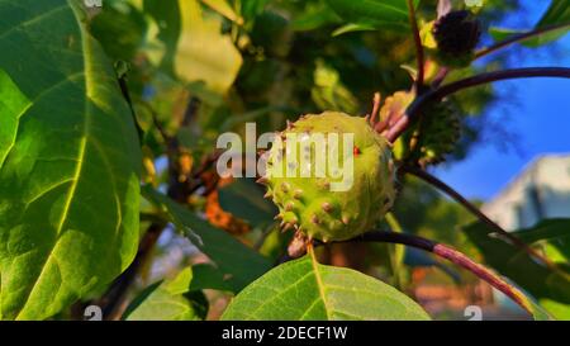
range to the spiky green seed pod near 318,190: 0.28 metres
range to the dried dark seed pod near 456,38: 0.32 metres
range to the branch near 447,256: 0.29 metres
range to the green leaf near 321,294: 0.27 metres
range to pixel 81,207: 0.27 metres
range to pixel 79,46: 0.29 metres
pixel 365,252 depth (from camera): 0.41 metres
